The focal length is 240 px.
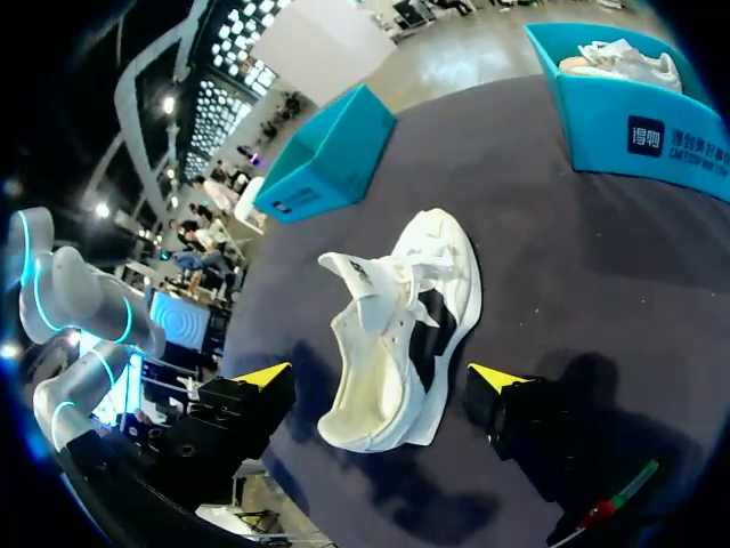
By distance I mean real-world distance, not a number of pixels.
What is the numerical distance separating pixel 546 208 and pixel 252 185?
7.201 ft

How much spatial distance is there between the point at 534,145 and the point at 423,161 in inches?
8.21

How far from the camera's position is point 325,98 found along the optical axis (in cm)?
424.4

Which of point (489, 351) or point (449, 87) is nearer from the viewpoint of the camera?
point (489, 351)

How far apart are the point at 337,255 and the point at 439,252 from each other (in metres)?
0.11

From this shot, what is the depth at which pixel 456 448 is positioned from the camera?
20.5 centimetres

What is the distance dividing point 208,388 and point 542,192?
35.9 centimetres

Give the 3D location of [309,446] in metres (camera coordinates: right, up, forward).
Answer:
(-0.124, -0.290, 0.332)

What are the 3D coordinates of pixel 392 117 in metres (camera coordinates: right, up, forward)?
(0.033, 0.441, 0.540)

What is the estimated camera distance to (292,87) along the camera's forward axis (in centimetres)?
421.0

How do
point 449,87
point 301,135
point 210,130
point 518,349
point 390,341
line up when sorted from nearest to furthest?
point 390,341, point 518,349, point 301,135, point 449,87, point 210,130

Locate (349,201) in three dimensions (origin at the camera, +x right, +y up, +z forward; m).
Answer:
(-0.067, 0.169, 0.494)

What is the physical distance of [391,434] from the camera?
18.2cm

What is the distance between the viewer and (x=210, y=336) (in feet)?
8.53

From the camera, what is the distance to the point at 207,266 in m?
2.77

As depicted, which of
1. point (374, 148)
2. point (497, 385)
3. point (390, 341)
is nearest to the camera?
point (497, 385)

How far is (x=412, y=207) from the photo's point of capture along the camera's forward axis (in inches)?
15.02

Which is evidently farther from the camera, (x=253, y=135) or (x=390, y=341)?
(x=253, y=135)

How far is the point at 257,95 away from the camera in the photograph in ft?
13.72

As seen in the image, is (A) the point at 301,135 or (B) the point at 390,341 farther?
(A) the point at 301,135

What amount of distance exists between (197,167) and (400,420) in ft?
25.01

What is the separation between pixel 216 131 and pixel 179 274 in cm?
441.0

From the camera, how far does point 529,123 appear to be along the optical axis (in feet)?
0.92
